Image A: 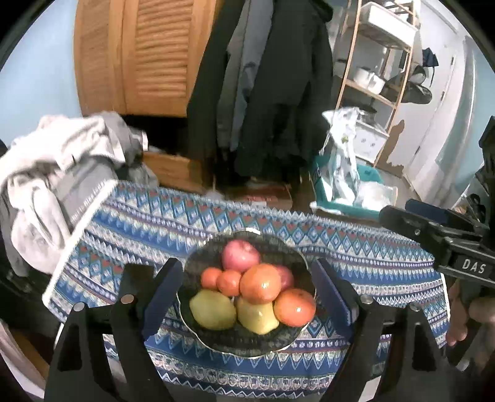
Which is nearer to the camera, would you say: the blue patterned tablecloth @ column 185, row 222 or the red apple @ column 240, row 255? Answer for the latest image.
The red apple is closest.
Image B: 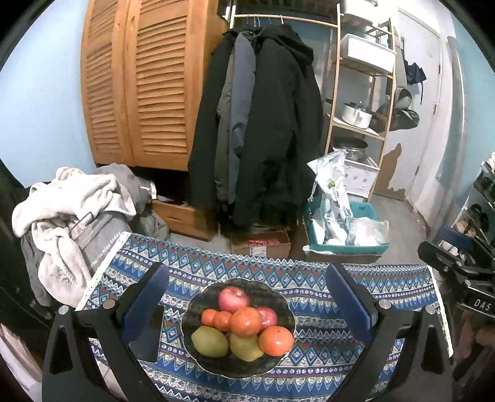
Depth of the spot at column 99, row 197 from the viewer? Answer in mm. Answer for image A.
396 mm or so.
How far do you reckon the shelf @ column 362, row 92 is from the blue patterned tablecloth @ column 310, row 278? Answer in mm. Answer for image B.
They're about 1022 mm apart.
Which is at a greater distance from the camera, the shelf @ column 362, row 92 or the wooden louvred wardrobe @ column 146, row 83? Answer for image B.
The shelf, it's more distant.
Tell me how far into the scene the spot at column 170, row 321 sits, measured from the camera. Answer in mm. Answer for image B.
Close to 373 mm.
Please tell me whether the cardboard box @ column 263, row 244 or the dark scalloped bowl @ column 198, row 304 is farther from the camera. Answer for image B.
The cardboard box is deeper.
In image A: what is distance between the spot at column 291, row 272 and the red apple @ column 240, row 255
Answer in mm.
Best guess: 99 mm.
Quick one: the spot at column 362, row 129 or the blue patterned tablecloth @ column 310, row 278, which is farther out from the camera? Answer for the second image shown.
I think the spot at column 362, row 129.
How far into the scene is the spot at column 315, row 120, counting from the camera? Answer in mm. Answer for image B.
Roughly 597 mm.
